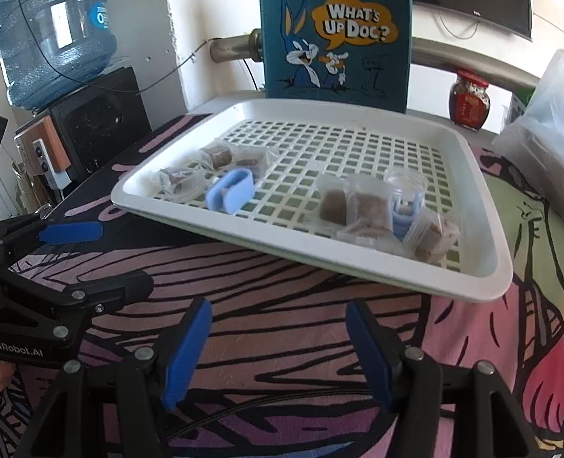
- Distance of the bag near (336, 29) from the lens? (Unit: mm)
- In this image, the depth of the bag near (336, 29) is roughly 335 millimetres.
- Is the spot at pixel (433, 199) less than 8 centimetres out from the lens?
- no
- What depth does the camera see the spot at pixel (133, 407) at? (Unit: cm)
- From the lens, the spot at pixel (133, 407) is about 4.9 centimetres away.
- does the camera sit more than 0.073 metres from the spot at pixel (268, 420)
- yes
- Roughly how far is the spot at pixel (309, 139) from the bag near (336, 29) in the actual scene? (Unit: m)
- The distance of the spot at pixel (309, 139) from the bag near (336, 29) is about 0.237 metres.
